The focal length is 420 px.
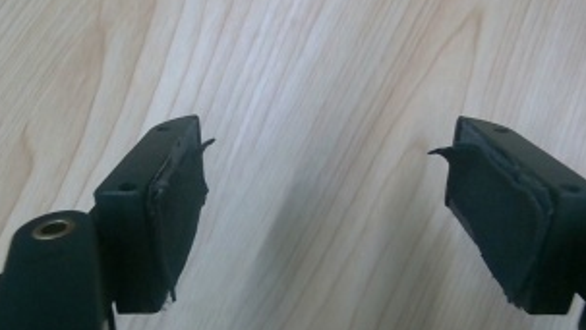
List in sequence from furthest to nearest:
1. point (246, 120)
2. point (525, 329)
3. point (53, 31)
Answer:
point (53, 31) → point (246, 120) → point (525, 329)

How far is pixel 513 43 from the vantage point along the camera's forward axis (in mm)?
133

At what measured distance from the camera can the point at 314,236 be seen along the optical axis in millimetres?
126

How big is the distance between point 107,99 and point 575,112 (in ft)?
0.511

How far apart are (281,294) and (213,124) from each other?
59 millimetres

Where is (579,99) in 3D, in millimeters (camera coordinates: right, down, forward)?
(87, -20, 125)

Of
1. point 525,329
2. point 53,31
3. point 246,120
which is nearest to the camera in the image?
point 525,329

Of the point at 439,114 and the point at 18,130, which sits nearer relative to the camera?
the point at 439,114

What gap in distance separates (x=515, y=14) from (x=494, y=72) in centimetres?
2.3

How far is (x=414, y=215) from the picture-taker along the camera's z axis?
0.405 ft

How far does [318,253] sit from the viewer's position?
12.5cm

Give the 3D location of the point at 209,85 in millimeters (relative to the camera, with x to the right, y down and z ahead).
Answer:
(-29, -28, 146)

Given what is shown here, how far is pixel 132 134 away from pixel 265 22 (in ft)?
0.203

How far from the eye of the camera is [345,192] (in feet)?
0.421

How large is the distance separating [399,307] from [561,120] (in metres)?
0.074

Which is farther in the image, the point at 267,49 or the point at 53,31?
the point at 53,31

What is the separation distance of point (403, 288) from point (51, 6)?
174 mm

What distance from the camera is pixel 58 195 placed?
14.3 centimetres

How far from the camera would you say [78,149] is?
0.487ft

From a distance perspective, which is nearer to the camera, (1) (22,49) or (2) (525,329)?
(2) (525,329)

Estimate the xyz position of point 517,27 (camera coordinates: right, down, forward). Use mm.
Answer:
(73, -45, 134)

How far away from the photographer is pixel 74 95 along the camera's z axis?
0.156 m

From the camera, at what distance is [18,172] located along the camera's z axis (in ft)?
0.491
